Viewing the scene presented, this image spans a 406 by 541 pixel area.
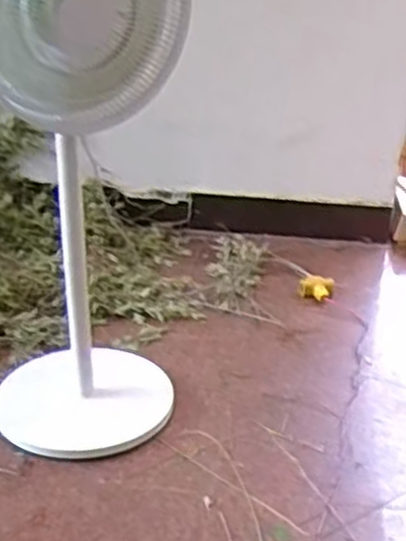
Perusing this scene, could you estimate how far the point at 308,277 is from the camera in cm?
194.4

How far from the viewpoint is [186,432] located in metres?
1.399

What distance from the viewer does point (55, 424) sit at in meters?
1.362

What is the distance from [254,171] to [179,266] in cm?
41.8

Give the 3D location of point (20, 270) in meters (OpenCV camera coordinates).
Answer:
(-0.436, 0.003, 1.861)

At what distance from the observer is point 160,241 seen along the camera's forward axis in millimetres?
2124

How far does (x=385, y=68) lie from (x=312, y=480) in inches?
49.71

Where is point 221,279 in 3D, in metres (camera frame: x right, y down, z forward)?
(0.047, 0.024, 1.941)

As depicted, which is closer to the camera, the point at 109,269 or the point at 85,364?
the point at 85,364

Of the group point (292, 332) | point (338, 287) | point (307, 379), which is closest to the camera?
point (307, 379)

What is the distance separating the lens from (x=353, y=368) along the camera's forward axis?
161.7 cm

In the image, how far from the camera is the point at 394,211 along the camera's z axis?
219.7cm

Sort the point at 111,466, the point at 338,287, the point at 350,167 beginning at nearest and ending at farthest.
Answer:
the point at 111,466, the point at 338,287, the point at 350,167

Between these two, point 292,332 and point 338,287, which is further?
point 338,287

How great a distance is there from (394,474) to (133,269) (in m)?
0.887

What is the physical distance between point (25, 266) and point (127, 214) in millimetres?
413

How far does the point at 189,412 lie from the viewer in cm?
145.2

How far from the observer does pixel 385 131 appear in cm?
217.4

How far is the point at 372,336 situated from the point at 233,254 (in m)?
0.501

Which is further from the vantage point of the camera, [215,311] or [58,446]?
[215,311]

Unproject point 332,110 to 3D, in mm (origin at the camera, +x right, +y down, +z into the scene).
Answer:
(363, -444, 2176)

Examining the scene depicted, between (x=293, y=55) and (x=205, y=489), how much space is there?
52.92 inches

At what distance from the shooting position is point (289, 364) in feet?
5.369
